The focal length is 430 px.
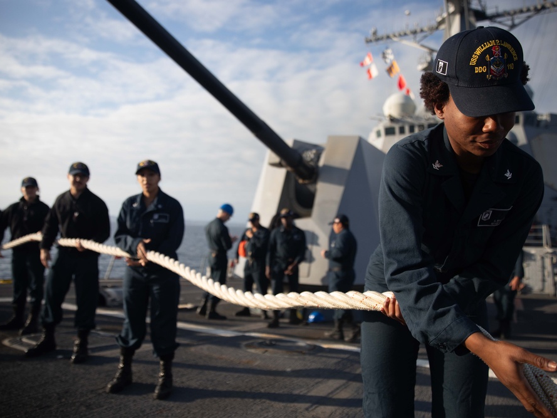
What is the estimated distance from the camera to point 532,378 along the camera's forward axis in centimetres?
106

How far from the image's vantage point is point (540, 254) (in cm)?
1114

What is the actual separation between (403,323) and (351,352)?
3.31m

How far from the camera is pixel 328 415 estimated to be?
281 centimetres

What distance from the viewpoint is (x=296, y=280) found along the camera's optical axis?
7.06 m

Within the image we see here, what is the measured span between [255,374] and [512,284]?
13.1 ft

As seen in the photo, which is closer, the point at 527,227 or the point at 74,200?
the point at 527,227

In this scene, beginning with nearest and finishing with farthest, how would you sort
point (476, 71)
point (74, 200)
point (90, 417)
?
point (476, 71) < point (90, 417) < point (74, 200)

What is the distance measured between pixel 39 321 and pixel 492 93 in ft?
20.0

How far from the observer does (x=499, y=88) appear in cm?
121

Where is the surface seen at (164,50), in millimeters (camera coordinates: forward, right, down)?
(4873, -1282, -1784)

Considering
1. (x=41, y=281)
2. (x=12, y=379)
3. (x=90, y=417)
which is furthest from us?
(x=41, y=281)

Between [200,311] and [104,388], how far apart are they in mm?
3861

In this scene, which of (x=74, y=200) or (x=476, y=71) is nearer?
(x=476, y=71)

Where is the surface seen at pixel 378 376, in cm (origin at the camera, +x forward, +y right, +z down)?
(166, 39, 65)

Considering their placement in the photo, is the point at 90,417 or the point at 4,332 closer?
the point at 90,417

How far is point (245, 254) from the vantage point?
7.76 meters

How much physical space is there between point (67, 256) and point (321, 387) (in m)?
2.80

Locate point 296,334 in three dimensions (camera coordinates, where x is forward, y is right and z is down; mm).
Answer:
(5722, 235, 1679)

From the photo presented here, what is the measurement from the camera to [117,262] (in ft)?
97.0

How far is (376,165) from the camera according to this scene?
7.93 meters

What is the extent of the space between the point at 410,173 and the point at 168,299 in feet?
8.46

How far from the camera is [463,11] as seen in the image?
1412 cm
